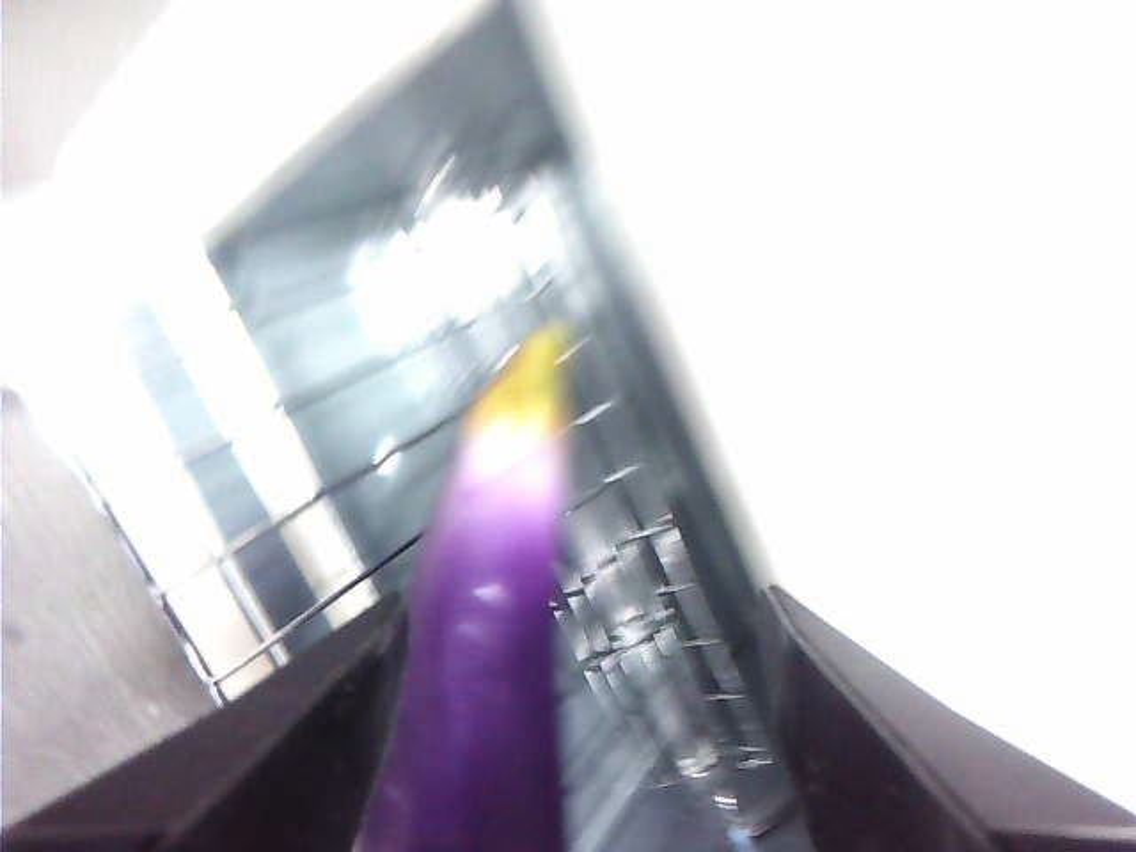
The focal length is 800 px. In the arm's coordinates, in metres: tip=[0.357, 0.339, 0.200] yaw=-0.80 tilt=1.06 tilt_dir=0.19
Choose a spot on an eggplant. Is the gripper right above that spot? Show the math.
Eggplant: at (476, 659)
Where the gripper would land: (163, 702)
Gap right in the image ≈ 0.023 m
Gap up in the image ≈ 0.002 m
Image right, in the arm's axes = (cos(yaw), sin(yaw)) = (cos(-0.80), sin(-0.80)) = (0.697, -0.717)
Image up, in the arm's axes = (-sin(yaw), cos(yaw)) = (0.717, 0.697)
Move = gap right * image right + gap up * image up = 0.023 * (0.697, -0.717) + 0.002 * (0.717, 0.697) = (0.017, -0.015) m
Goal = tip + move = (0.357, 0.339) + (0.017, -0.015) = (0.374, 0.324) m
Length of the move = sqrt(0.017^2 + (-0.015)^2) = 0.023 m
Lined up (within 0.02 m)? 0.023 >= 0.02, so no
